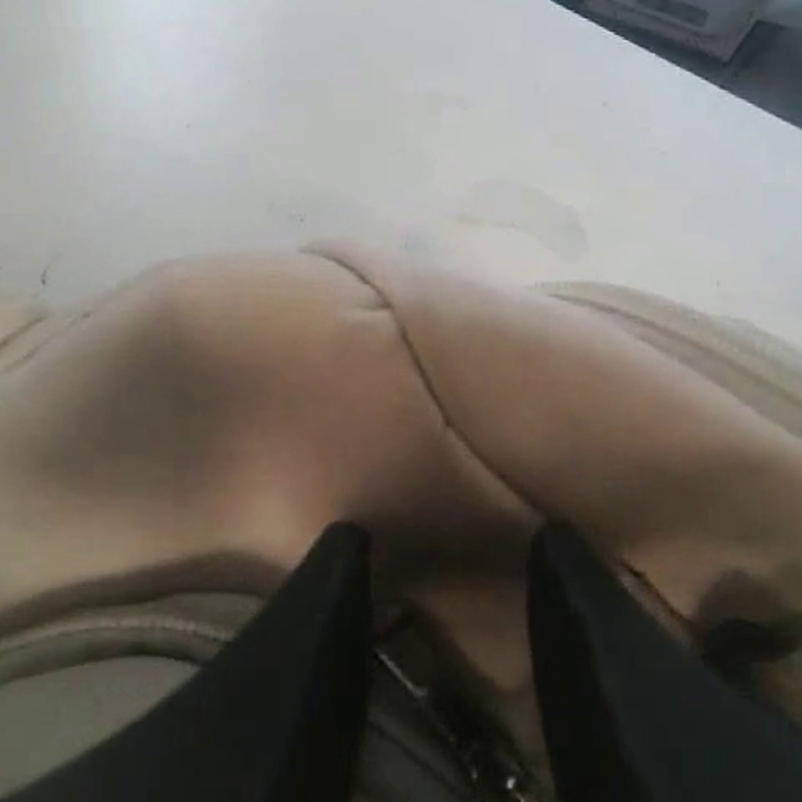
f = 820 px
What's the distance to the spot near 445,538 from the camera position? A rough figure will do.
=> 123 mm
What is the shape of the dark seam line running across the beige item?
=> A long, gently curving line
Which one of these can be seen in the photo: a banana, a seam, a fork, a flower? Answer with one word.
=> Seam
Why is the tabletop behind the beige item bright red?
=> The tabletop isn't red; it is white or pale grey.
